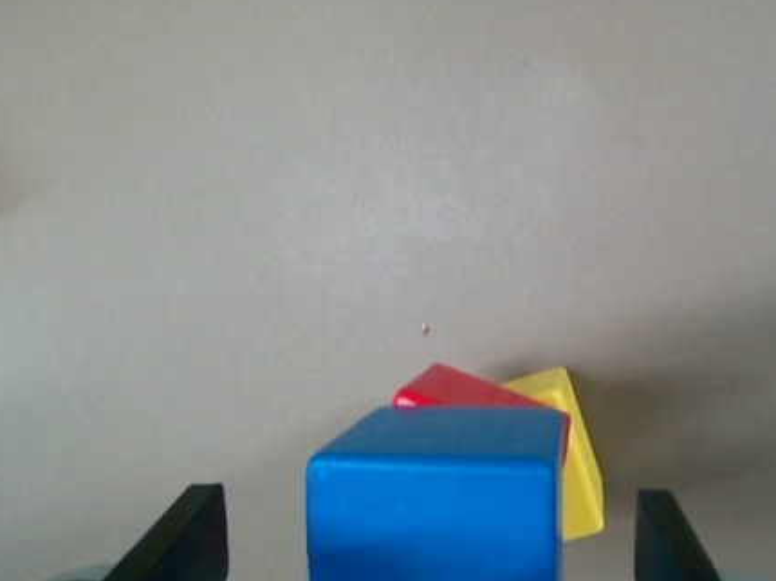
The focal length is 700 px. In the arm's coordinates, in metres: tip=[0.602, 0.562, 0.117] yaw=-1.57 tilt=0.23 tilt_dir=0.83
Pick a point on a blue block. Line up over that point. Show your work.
Blue block: pixel (434, 502)
Spot straight below the gripper: (438, 507)
Error right in the image: about 0.006 m
Error up in the image: about 0.010 m
Image right, in the arm's axes = (cos(yaw), sin(yaw)) = (cos(-1.57), sin(-1.57)) = (0.001, -1.000)
Image up, in the arm's axes = (-sin(yaw), cos(yaw)) = (1.000, 0.001)
Move = error right * image right + error up * image up = 0.006 * (0.001, -1.000) + 0.010 * (1.000, 0.001) = (0.010, -0.006) m
New position = tip + move = (0.602, 0.562) + (0.010, -0.006) = (0.612, 0.556) m
Length of the move = sqrt(0.010^2 + (-0.006)^2) = 0.012 m
Lined up to begin with (within 0.02 m)? 0.012 < 0.02, so yes
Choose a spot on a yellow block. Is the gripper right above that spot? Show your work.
Yellow block: pixel (549, 387)
Spot straight below the gripper: (438, 507)
Error right in the image: about 0.019 m
Error up in the image: about 0.014 m
Image right, in the arm's axes = (cos(yaw), sin(yaw)) = (cos(-1.57), sin(-1.57)) = (0.001, -1.000)
Image up, in the arm's axes = (-sin(yaw), cos(yaw)) = (1.000, 0.001)
Move = error right * image right + error up * image up = 0.019 * (0.001, -1.000) + 0.014 * (1.000, 0.001) = (0.014, -0.019) m
New position = tip + move = (0.602, 0.562) + (0.014, -0.019) = (0.616, 0.543) m
Length of the move = sqrt(0.014^2 + (-0.019)^2) = 0.024 m
Lined up (within 0.02 m)? 0.024 >= 0.02, so no
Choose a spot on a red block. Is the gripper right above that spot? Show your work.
Red block: pixel (441, 387)
Spot straight below the gripper: (438, 507)
Error right in the image: about -0.009 m
Error up in the image: about 0.021 m
Image right, in the arm's axes = (cos(yaw), sin(yaw)) = (cos(-1.57), sin(-1.57)) = (0.001, -1.000)
Image up, in the arm's axes = (-sin(yaw), cos(yaw)) = (1.000, 0.001)
Move = error right * image right + error up * image up = -0.009 * (0.001, -1.000) + 0.021 * (1.000, 0.001) = (0.021, 0.009) m
New position = tip + move = (0.602, 0.562) + (0.021, 0.009) = (0.623, 0.571) m
Length of the move = sqrt(0.021^2 + 0.009^2) = 0.023 m
Lined up (within 0.02 m)? 0.023 >= 0.02, so no
